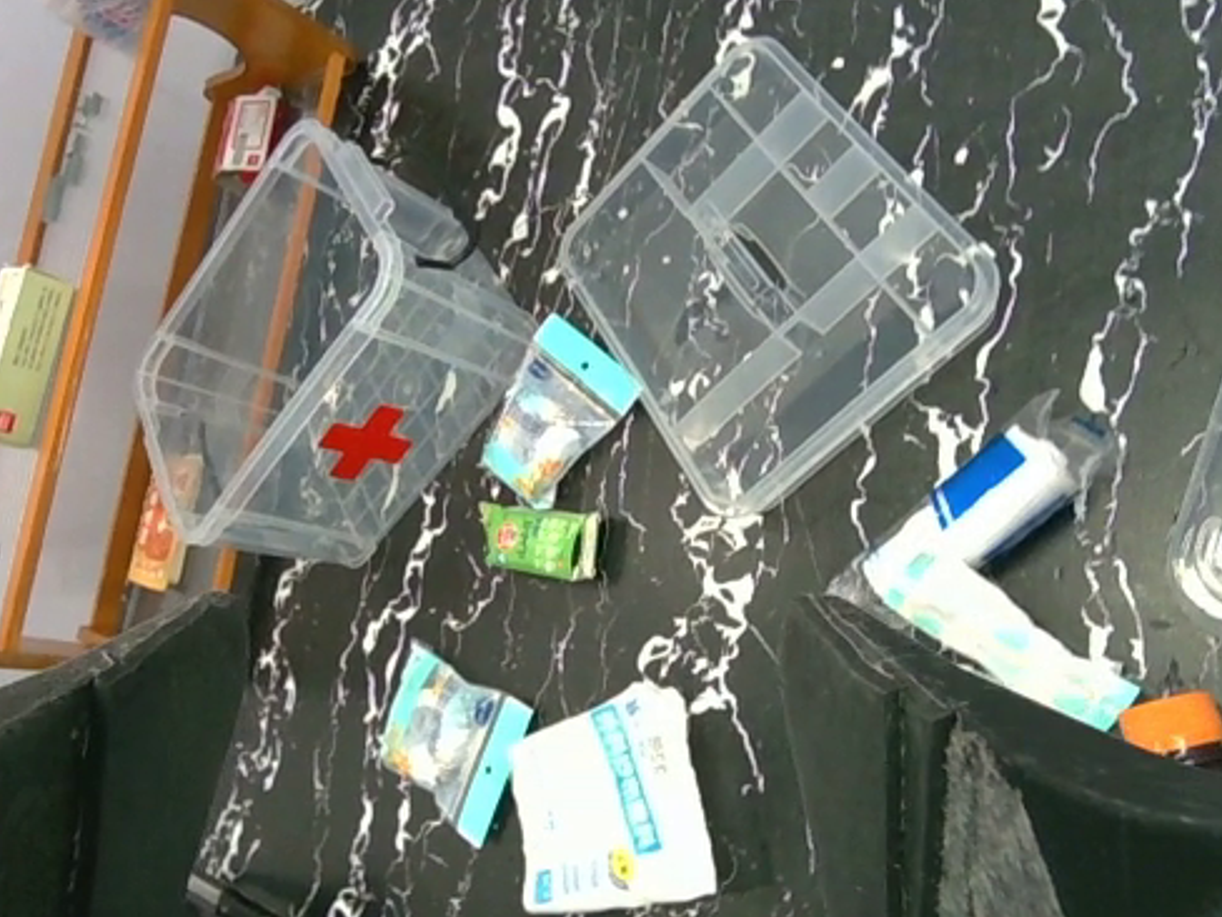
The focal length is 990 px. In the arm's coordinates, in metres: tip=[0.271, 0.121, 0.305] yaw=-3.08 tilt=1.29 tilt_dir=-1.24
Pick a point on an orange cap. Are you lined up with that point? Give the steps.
Orange cap: pixel (1178, 725)
Going straight down, the gripper lands at: (1055, 720)
Error right in the picture ≈ 0.045 m
Error up in the picture ≈ -0.006 m
Picture right, in the arm's axes = (cos(yaw), sin(yaw)) = (cos(-3.08), sin(-3.08)) = (-0.998, -0.062)
Picture up, in the arm's axes = (-sin(yaw), cos(yaw)) = (0.062, -0.998)
Move = error right · picture right + error up · picture up = 0.045 · (-0.998, -0.062) + (-0.006) · (0.062, -0.998) = (-0.045, 0.003) m
Target = tip + move = (0.271, 0.121) + (-0.045, 0.003) = (0.226, 0.124) m
Distance to move = √((-0.045)² + 0.003²) = 0.045 m
Lined up (within 0.02 m)? 0.045 ≥ 0.02, so no
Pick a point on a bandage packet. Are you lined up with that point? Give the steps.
Bandage packet: pixel (572, 394)
Going straight down, the gripper lands at: (1055, 720)
Error right in the picture ≈ -0.216 m
Error up in the picture ≈ 0.184 m
Picture right, in the arm's axes = (cos(yaw), sin(yaw)) = (cos(-3.08), sin(-3.08)) = (-0.998, -0.062)
Picture up, in the arm's axes = (-sin(yaw), cos(yaw)) = (0.062, -0.998)
Move = error right · picture right + error up · picture up = -0.216 · (-0.998, -0.062) + 0.184 · (0.062, -0.998) = (0.227, -0.170) m
Target = tip + move = (0.271, 0.121) + (0.227, -0.170) = (0.498, -0.049) m
Distance to move = √(0.227² + (-0.170)²) = 0.284 m
Lined up (within 0.02 m)? 0.284 ≥ 0.02, so no
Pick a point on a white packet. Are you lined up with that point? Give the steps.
White packet: pixel (604, 782)
Going straight down, the gripper lands at: (1055, 720)
Error right in the picture ≈ -0.197 m
Error up in the picture ≈ -0.019 m
Picture right, in the arm's axes = (cos(yaw), sin(yaw)) = (cos(-3.08), sin(-3.08)) = (-0.998, -0.062)
Picture up, in the arm's axes = (-sin(yaw), cos(yaw)) = (0.062, -0.998)
Move = error right · picture right + error up · picture up = -0.197 · (-0.998, -0.062) + (-0.019) · (0.062, -0.998) = (0.195, 0.031) m
Target = tip + move = (0.271, 0.121) + (0.195, 0.031) = (0.466, 0.152) m
Distance to move = √(0.195² + 0.031²) = 0.197 m
Lined up (within 0.02 m)? 0.197 ≥ 0.02, so no
